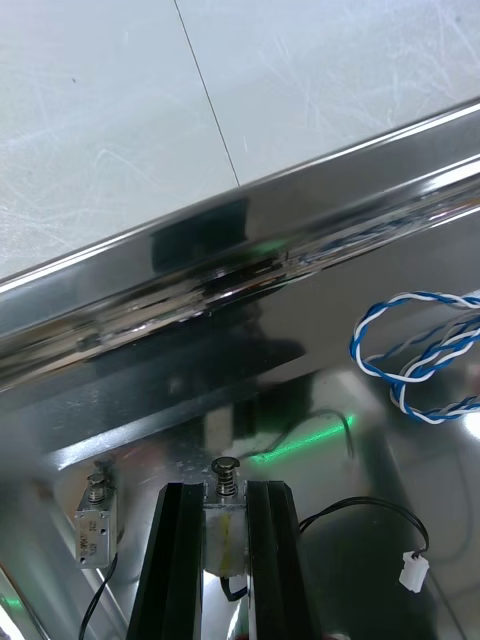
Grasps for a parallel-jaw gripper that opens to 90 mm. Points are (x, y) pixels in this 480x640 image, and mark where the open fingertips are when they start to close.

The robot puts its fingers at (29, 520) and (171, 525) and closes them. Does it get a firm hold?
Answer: Yes

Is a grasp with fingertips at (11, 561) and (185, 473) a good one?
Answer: Yes

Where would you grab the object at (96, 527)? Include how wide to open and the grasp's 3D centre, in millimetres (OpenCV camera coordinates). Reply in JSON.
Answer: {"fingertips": [[44, 512], [153, 510]], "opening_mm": 34, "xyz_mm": [-42, 64, 124]}

